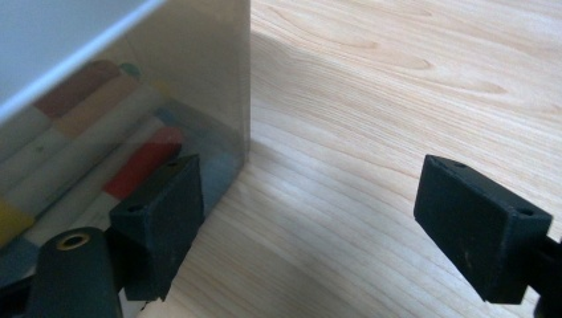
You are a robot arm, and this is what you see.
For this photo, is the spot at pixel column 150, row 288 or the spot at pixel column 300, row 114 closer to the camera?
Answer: spot at pixel column 150, row 288
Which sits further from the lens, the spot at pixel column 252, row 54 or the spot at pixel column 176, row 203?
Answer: spot at pixel column 252, row 54
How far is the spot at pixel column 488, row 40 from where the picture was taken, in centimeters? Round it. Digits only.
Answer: 22
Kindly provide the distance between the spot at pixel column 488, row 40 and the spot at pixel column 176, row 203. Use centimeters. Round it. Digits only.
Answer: 26
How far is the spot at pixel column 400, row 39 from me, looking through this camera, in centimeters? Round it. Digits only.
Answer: 23
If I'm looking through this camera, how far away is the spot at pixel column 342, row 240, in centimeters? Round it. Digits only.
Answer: 14
